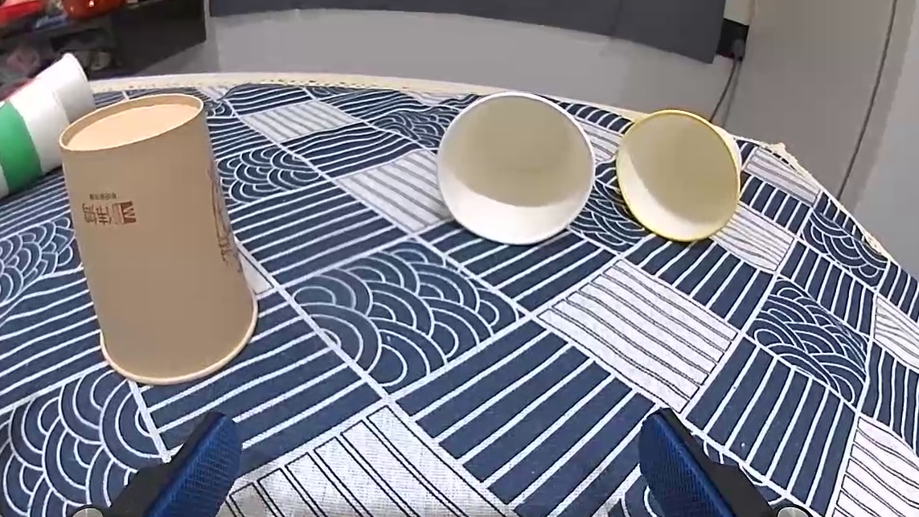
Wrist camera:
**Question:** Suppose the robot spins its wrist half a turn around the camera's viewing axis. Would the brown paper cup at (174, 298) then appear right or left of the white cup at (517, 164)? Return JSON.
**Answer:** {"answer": "right"}

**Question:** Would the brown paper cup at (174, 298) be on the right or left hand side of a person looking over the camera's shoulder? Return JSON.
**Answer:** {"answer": "left"}

